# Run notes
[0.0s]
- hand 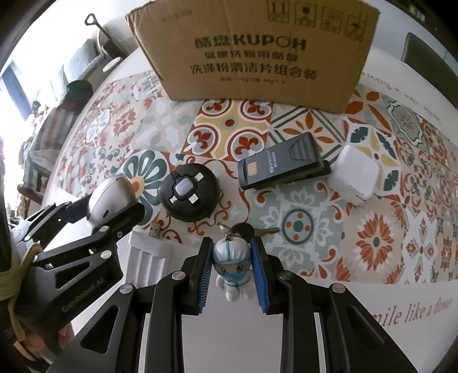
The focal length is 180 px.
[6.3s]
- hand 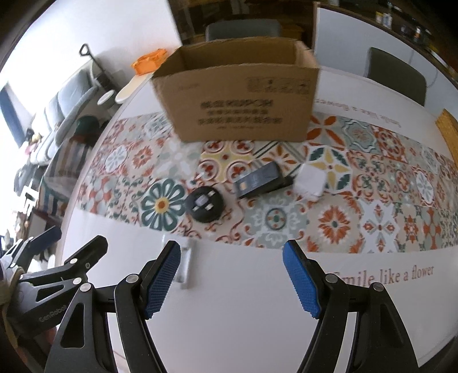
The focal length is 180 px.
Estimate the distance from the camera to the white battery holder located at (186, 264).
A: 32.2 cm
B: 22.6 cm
B
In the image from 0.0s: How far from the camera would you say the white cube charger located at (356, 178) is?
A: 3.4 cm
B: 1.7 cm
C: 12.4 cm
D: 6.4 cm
C
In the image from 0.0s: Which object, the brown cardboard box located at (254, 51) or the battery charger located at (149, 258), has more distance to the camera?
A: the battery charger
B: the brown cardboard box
A
